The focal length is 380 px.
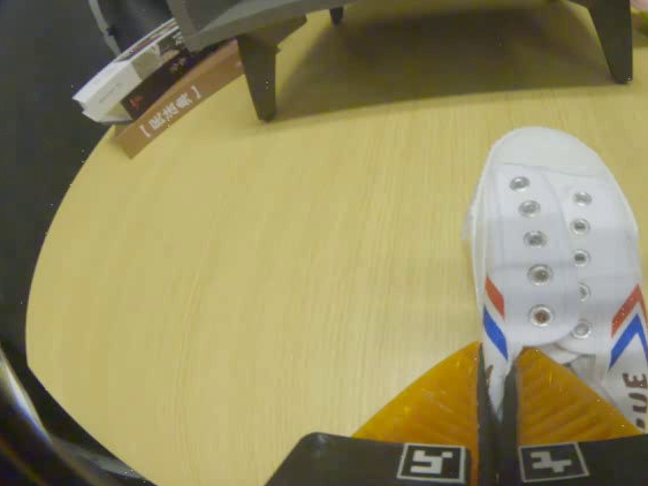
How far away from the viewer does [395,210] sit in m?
0.239

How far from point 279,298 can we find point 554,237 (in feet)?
0.544

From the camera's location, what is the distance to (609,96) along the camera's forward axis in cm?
22.4

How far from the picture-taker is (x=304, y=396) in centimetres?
19.3

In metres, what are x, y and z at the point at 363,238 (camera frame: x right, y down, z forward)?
(0.024, -0.003, 0.236)

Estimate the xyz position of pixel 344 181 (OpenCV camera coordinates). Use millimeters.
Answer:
(14, -51, 275)

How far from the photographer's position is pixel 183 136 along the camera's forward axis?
44.2 cm

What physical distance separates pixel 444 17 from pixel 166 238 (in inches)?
17.22

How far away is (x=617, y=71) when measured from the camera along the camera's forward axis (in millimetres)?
221

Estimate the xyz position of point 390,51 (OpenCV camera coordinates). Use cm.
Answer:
(5.8, -24.8, 37.8)

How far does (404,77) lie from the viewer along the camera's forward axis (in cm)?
33.4

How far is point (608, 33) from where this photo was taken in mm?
201

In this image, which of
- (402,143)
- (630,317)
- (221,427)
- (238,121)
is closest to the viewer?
(630,317)

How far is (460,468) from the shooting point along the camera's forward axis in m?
0.066

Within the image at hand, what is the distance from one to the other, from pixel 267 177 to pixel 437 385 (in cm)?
24.2

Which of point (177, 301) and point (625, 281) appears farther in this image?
point (177, 301)

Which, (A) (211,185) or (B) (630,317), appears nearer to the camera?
(B) (630,317)

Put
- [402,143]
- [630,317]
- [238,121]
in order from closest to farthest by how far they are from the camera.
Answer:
1. [630,317]
2. [402,143]
3. [238,121]

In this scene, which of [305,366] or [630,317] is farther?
[305,366]

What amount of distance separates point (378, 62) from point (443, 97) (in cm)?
12.0

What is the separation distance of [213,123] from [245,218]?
0.673 ft

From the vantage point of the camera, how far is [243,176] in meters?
0.329

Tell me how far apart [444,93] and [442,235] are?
17.1cm
